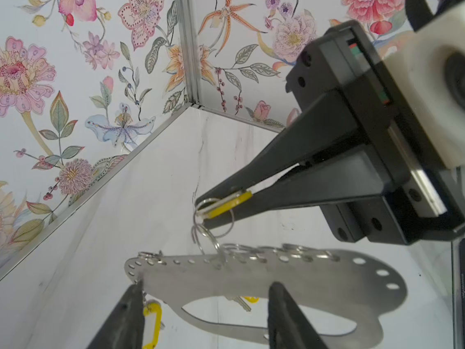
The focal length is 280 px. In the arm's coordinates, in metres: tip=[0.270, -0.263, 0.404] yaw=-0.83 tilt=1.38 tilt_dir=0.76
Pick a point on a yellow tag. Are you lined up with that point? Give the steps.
Yellow tag: pixel (228, 203)
Spot straight below the gripper: below the image
Error right in the image ≈ 0.011 m
Error up in the image ≈ 0.037 m
Image right, in the arm's axes = (cos(yaw), sin(yaw)) = (cos(-0.83), sin(-0.83)) = (0.675, -0.738)
Image up, in the arm's axes = (-sin(yaw), cos(yaw)) = (0.738, 0.675)
Move = error right · image right + error up · image up = 0.011 · (0.675, -0.738) + 0.037 · (0.738, 0.675) = (0.035, 0.017) m
Goal = tip + move = (0.270, -0.263) + (0.035, 0.017) = (0.305, -0.246) m
Length of the move = √(0.035² + 0.017²) = 0.039 m
Lined up (within 0.02 m)? 0.039 ≥ 0.02, so no
